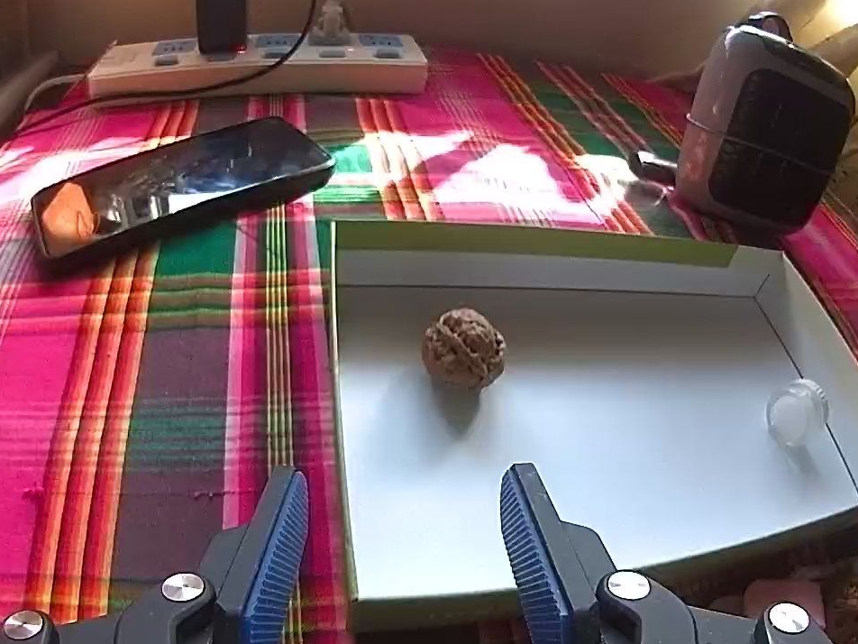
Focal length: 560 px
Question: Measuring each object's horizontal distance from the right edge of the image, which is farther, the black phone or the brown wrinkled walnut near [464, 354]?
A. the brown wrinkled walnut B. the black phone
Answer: B.

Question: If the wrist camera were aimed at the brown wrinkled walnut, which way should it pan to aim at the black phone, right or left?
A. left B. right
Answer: A.

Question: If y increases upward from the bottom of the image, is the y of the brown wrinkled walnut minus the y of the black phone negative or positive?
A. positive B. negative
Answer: B.

